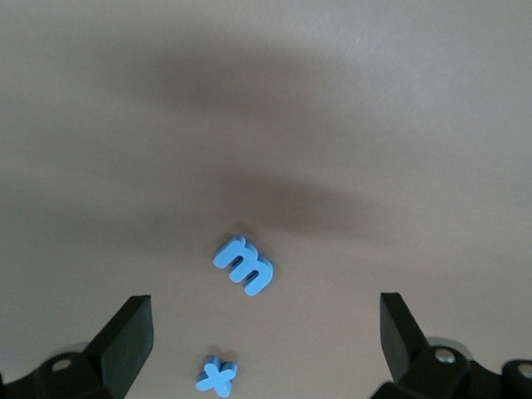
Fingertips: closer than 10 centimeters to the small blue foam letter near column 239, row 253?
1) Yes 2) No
1) Yes
